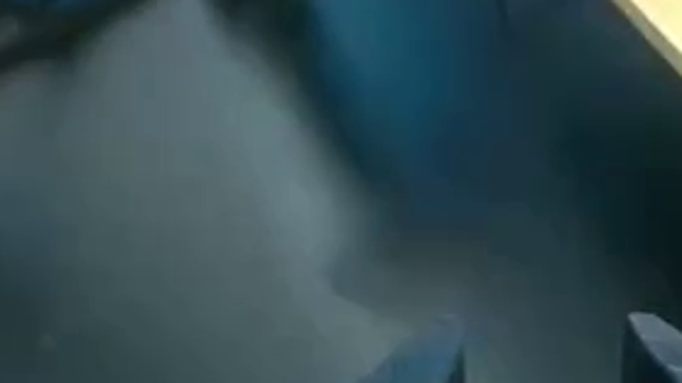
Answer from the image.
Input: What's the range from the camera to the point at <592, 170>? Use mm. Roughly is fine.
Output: 402
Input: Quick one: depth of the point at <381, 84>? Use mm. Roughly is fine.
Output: 504
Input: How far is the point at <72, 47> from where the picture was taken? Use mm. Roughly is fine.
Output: 671
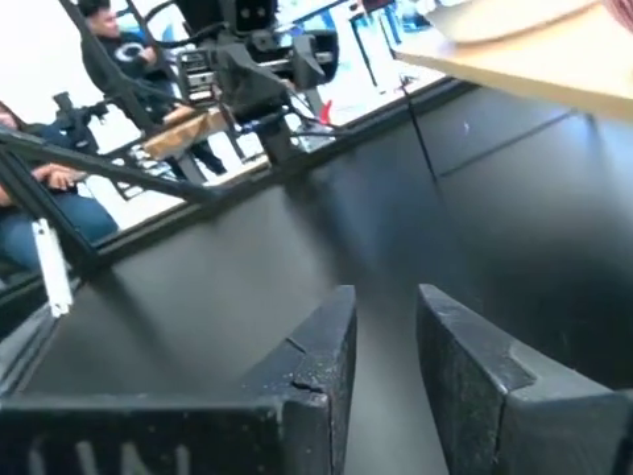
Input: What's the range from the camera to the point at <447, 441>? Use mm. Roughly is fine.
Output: 81
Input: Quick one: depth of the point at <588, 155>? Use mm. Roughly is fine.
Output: 376
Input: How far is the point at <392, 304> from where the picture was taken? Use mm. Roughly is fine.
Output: 331
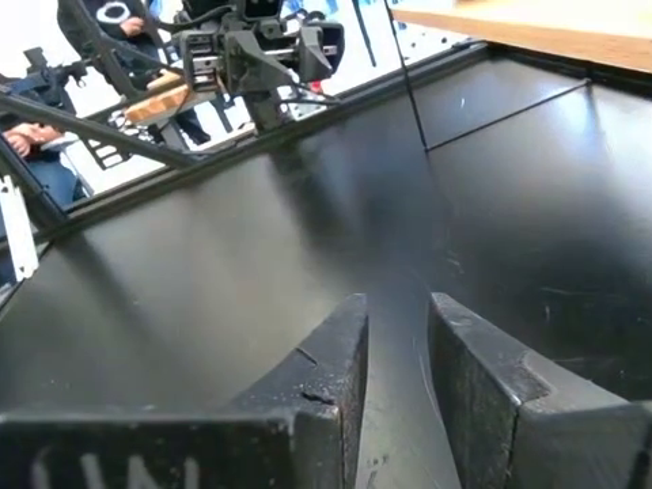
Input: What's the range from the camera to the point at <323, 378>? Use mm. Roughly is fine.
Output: 65
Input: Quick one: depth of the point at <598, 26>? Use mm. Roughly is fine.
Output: 151
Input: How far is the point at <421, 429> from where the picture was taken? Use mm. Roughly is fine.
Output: 209
